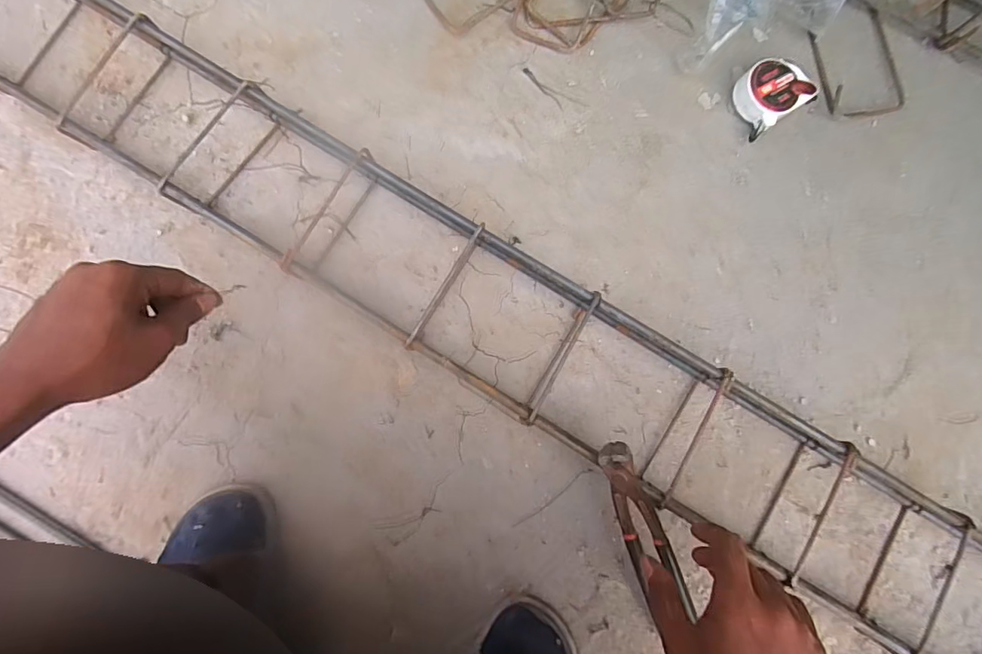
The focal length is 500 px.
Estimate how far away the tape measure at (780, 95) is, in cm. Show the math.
Edges: (736, 114), (802, 69)
Real size ≈ 8.8 cm
Apparent size = √((802 − 736)² + (114 − 69)²) = 80 px
Distance = focal length × real size ÷ apparent size = 500 × 8.8 ÷ 80 = 55.0 cm
